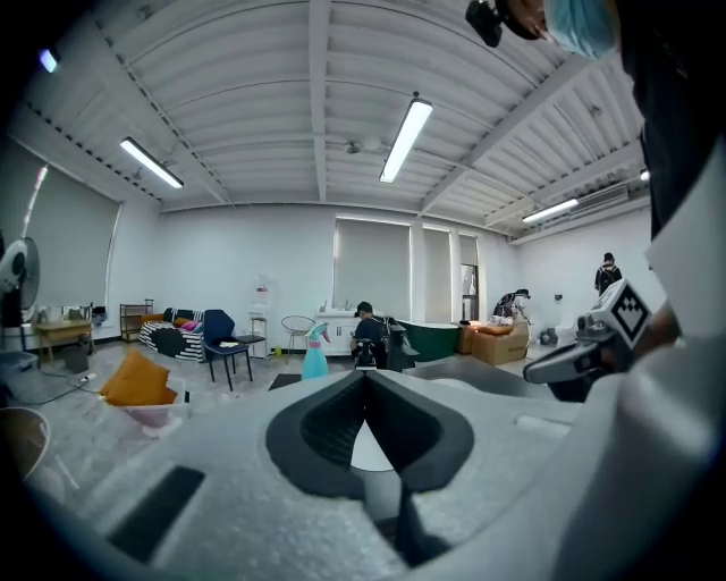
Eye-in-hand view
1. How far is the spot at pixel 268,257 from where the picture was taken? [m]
approx. 2.82 meters
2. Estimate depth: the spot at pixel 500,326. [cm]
approx. 230 centimeters
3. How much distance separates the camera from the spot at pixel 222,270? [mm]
approx. 2629 millimeters
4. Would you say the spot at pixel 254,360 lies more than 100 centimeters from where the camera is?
yes
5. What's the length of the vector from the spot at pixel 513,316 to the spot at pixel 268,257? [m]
approx. 4.49 meters
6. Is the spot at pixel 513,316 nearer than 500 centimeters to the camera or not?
yes
